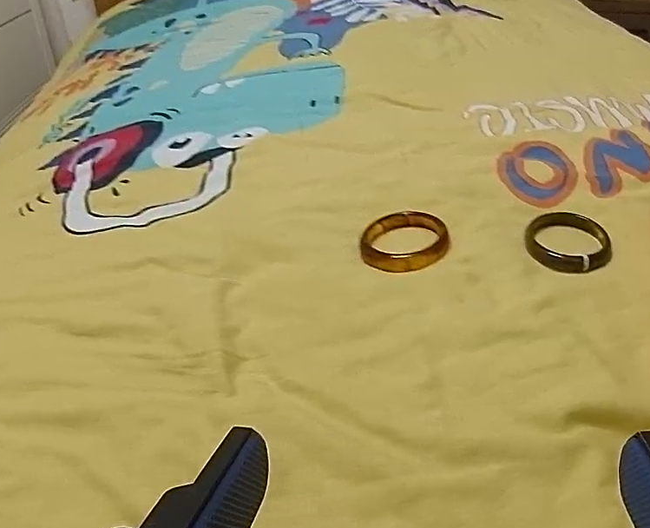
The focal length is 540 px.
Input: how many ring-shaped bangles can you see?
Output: there are two bangles.
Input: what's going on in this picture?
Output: a gripper is over a bed with a yellow cartoon-print cover, where an amber-brown bangle and a dark one are lying.
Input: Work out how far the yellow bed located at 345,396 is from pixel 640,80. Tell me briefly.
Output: distance from the yellow bed located at 345,396 to pixel 640,80 is roughly 0.664 metres
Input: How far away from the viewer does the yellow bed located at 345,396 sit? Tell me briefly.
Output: The camera is separated from the yellow bed located at 345,396 by 0.348 metres.
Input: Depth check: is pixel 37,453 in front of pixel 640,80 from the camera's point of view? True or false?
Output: true
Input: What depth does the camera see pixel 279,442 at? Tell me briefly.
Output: From the lens, pixel 279,442 is about 0.333 metres away.
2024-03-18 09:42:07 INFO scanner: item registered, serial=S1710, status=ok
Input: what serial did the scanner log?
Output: S1710
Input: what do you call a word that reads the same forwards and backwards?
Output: a palindrome
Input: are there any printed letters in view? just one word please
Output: yes
